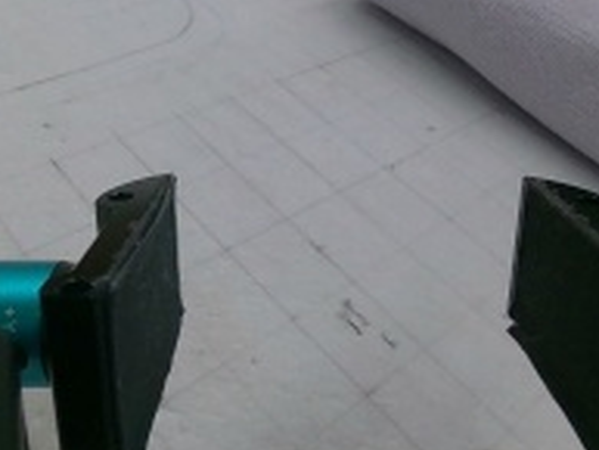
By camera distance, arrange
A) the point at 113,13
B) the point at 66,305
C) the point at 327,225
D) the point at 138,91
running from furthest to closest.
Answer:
1. the point at 113,13
2. the point at 138,91
3. the point at 327,225
4. the point at 66,305

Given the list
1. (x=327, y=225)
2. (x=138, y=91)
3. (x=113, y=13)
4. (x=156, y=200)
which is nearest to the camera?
(x=156, y=200)

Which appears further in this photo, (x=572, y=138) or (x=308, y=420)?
(x=572, y=138)

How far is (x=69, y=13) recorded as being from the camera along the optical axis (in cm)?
22.0

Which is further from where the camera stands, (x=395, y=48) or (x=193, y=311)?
(x=395, y=48)

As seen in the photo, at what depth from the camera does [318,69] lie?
8.95 inches

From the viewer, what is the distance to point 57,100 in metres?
0.189

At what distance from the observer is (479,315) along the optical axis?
166mm

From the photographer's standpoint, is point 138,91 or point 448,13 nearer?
point 138,91

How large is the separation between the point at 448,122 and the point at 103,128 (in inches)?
4.30

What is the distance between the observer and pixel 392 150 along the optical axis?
20.4cm

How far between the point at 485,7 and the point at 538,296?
0.153m

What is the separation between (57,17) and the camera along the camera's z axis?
21.7 cm

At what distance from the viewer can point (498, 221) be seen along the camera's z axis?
19.1 centimetres

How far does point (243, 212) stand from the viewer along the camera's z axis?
173mm

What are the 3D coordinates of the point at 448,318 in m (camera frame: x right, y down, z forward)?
(0.035, 0.022, 0.163)

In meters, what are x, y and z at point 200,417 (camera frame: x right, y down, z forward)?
(-0.019, 0.037, 0.132)

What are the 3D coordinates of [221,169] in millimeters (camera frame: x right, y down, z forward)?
(-21, -15, 183)

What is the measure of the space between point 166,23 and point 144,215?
159 millimetres

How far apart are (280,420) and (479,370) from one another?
4.8 centimetres

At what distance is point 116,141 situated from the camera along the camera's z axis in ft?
0.595

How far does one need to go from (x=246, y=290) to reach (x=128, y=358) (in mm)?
81

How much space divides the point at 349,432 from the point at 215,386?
0.028m
